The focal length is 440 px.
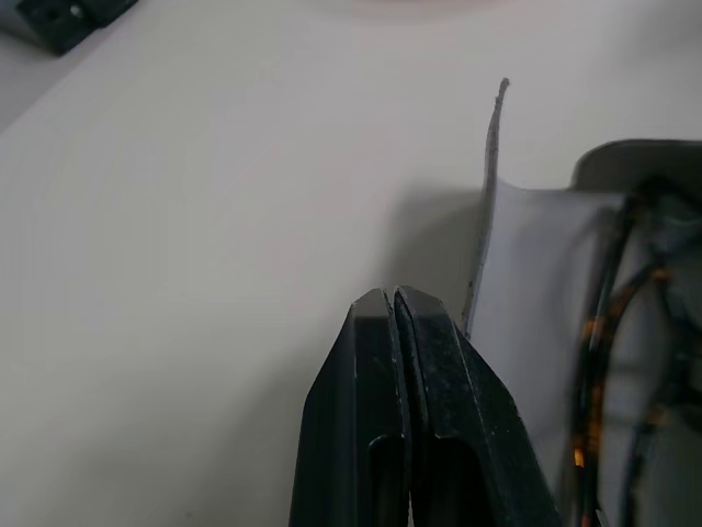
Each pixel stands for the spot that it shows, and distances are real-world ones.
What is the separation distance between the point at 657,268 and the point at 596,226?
0.02 m

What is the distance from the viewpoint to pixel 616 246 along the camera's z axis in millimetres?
135

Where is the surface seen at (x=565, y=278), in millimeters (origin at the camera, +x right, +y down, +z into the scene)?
(68, 4, 136)

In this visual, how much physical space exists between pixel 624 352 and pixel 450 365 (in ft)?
0.27

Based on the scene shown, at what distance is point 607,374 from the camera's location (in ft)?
0.39

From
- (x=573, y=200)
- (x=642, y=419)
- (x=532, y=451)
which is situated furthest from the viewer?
(x=573, y=200)

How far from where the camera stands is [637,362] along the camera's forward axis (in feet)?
0.39

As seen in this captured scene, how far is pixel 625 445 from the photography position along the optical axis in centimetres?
11.3

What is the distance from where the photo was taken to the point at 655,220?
0.14 m

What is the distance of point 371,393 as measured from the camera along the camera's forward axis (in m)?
0.06

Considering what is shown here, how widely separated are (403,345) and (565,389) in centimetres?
7.5

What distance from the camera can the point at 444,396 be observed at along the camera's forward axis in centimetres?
6.2

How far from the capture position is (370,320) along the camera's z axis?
7.6 centimetres

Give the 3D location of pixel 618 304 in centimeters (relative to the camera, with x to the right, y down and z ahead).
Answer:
(7.8, 1.2, 12.6)

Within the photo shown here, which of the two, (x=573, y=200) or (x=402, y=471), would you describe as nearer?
(x=402, y=471)

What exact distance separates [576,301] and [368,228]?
81 millimetres

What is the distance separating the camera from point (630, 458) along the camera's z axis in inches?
4.37

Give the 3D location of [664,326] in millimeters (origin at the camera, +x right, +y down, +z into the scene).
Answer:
(88, 17, 120)

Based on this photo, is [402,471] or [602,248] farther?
[602,248]

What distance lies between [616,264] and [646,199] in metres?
0.03

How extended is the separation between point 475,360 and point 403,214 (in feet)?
0.37

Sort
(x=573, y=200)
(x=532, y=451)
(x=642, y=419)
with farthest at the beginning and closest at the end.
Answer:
(x=573, y=200) → (x=642, y=419) → (x=532, y=451)
